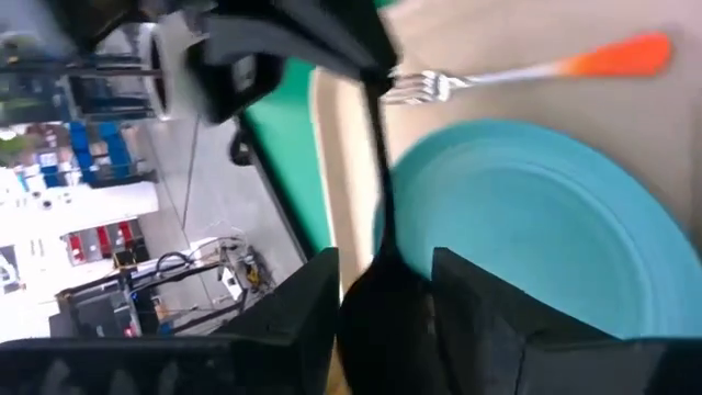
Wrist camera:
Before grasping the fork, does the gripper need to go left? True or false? false
